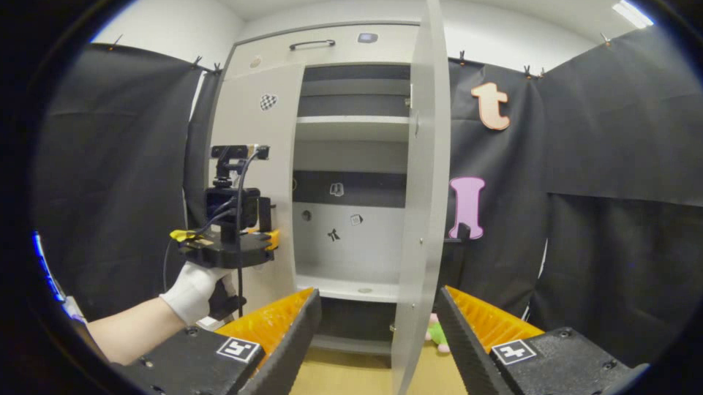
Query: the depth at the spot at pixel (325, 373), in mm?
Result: 550 mm
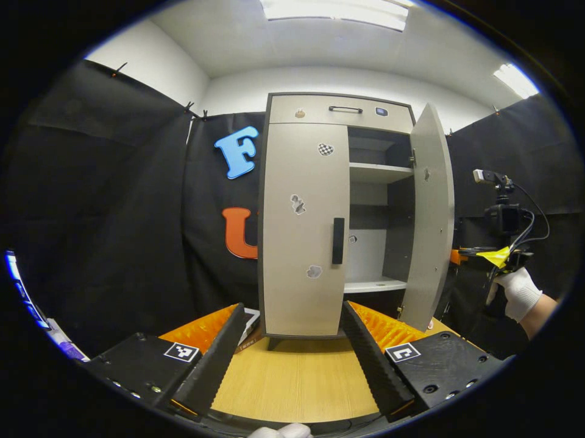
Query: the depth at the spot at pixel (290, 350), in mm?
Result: 639 mm
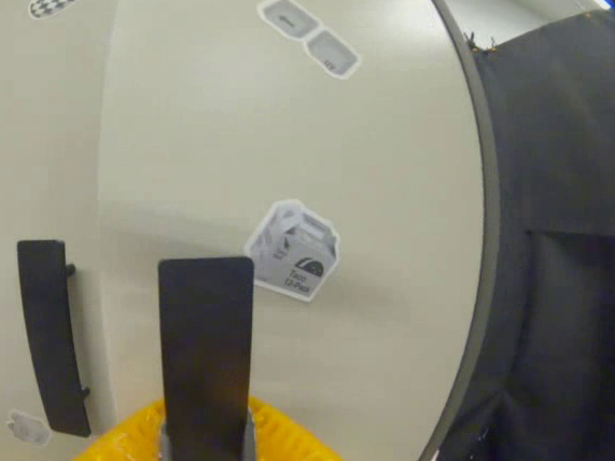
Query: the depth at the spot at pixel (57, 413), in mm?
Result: 148 mm
